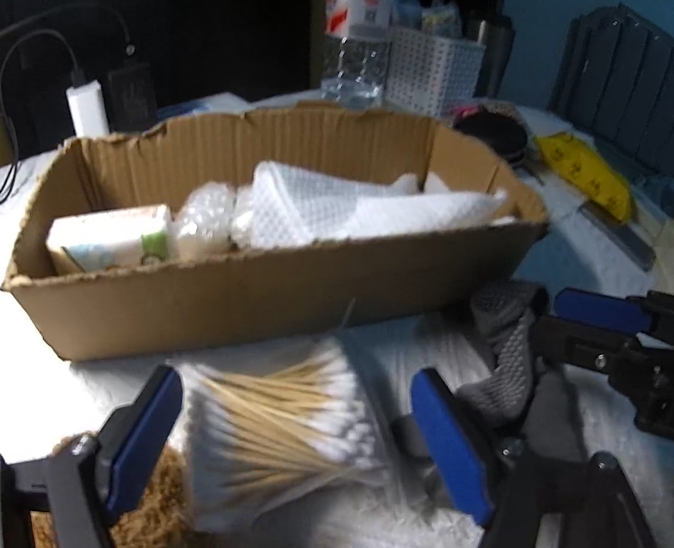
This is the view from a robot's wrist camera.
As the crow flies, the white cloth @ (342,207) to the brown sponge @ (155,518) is 6.6 in.
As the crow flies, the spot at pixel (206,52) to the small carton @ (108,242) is 31.4 in.
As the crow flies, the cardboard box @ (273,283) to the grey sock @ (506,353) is 4.6 in.
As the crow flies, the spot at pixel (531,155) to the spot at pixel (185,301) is 17.0 in.
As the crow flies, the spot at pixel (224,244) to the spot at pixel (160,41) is 28.0 in.
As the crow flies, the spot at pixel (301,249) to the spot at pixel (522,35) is 84.0 in.
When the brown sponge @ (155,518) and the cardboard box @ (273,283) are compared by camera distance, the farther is the cardboard box.
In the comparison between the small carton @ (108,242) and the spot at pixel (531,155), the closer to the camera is the small carton @ (108,242).
